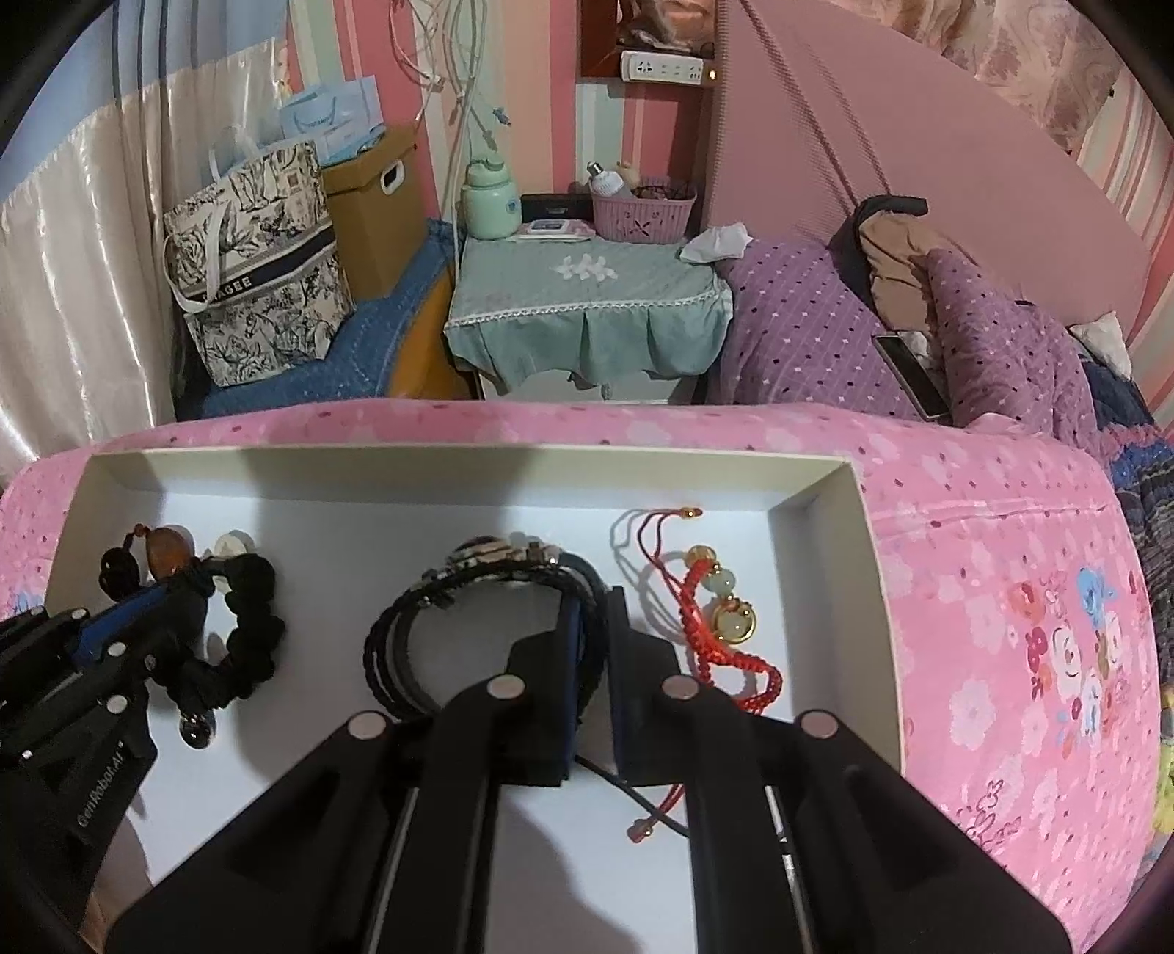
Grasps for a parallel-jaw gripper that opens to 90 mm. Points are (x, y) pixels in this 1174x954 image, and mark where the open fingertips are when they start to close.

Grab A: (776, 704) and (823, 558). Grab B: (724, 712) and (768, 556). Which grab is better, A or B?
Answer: B

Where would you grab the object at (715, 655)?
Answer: [[689, 545], [745, 725]]

